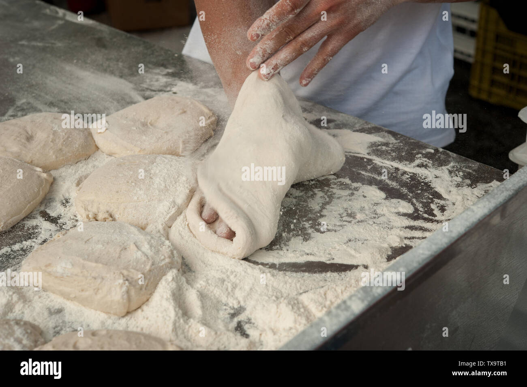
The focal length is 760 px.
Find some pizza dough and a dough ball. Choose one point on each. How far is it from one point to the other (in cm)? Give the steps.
Pizza dough: at (265, 150), depth ≈ 91.6 cm
Dough ball: at (103, 266), depth ≈ 80.7 cm
Offset across the image ≈ 21.6 cm
Depth offset = 91.6 - 80.7 = 10.9 cm
Distance = √(offset across the image² + depth offset²) = √(21.6² + 10.9²) = 24.2 cm
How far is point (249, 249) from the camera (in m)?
0.857
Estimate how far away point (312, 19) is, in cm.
96.2
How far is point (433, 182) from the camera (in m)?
0.974
